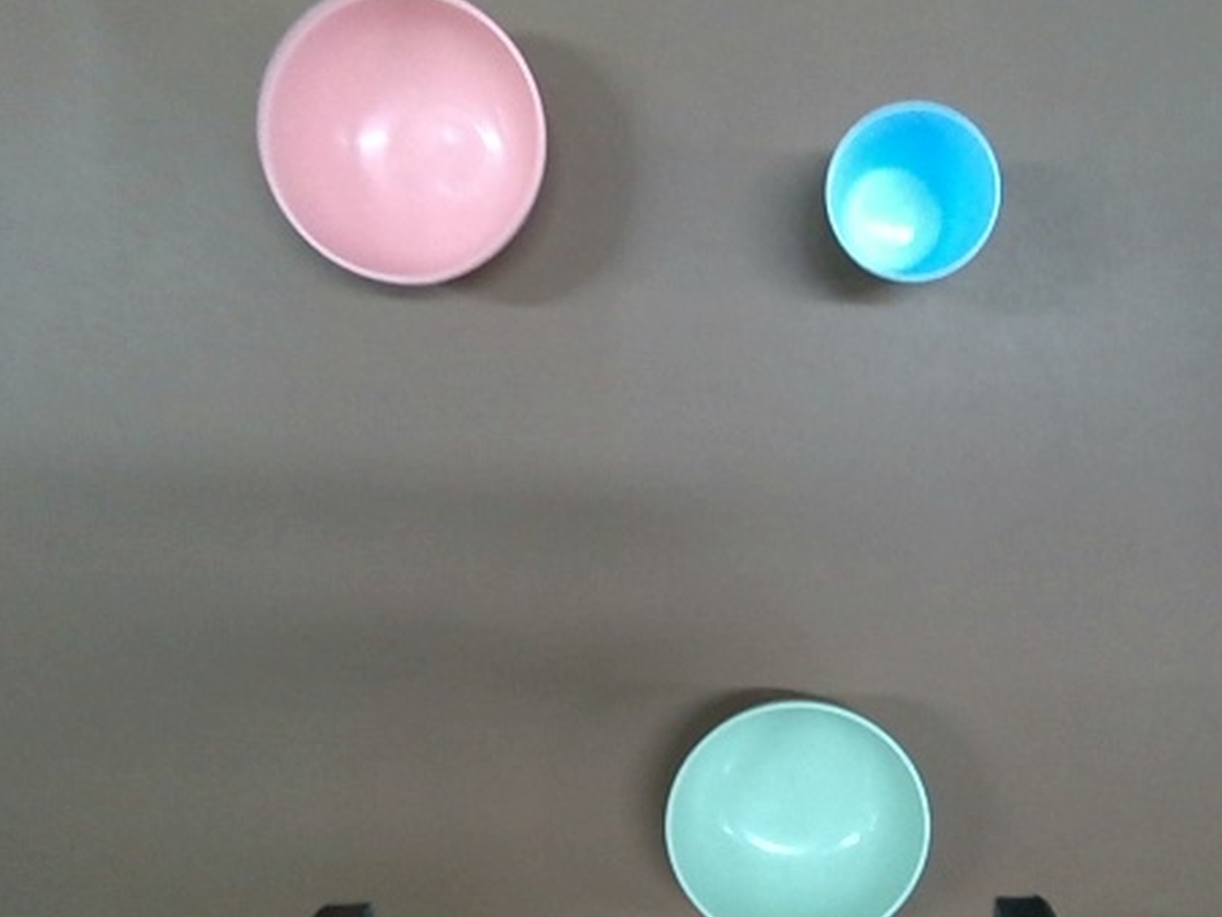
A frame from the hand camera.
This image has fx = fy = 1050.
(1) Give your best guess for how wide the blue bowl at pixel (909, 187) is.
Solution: 7.9 cm
